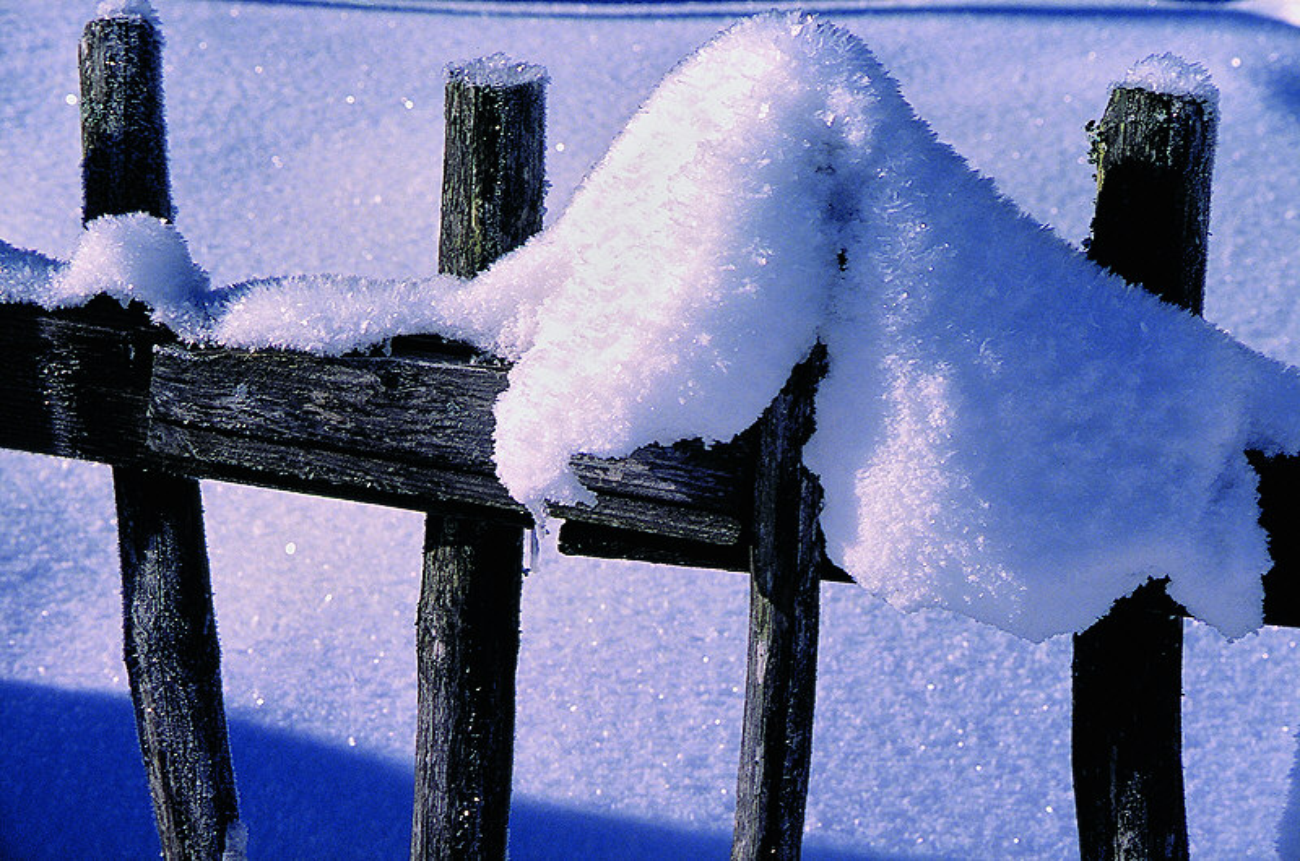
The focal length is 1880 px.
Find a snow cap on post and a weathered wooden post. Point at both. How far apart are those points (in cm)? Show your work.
Snow cap on post: at (1174, 80), depth ≈ 112.3 cm
Weathered wooden post: at (470, 543), depth ≈ 125.5 cm
Offset in the image plane ≈ 51.8 cm
Depth offset = 125.5 - 112.3 = 13.2 cm
Straight-line distance = √(offset in the image plane² + depth offset²) = √(51.8² + 13.2²) = 53.5 cm
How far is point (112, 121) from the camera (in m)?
1.344
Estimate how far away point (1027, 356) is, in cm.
106.0
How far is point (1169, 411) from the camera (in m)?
1.085
